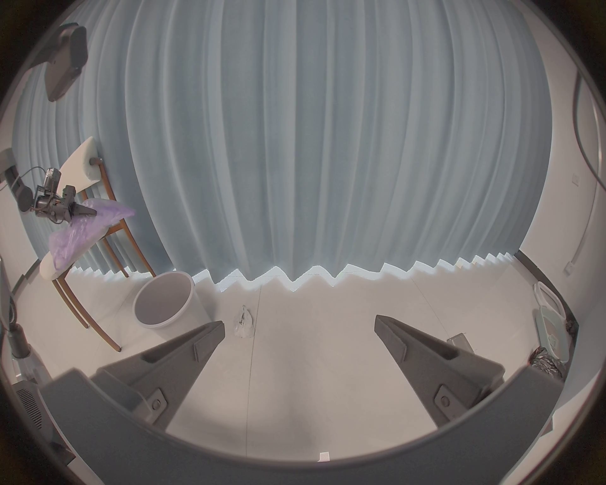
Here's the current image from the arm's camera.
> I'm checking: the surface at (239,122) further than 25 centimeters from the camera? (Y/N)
Y
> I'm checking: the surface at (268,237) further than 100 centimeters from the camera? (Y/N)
N
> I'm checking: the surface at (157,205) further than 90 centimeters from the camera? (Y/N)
N
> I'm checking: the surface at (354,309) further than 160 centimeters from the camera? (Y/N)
N
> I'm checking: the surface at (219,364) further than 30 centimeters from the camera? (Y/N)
Y
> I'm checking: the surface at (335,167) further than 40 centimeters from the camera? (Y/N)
Y
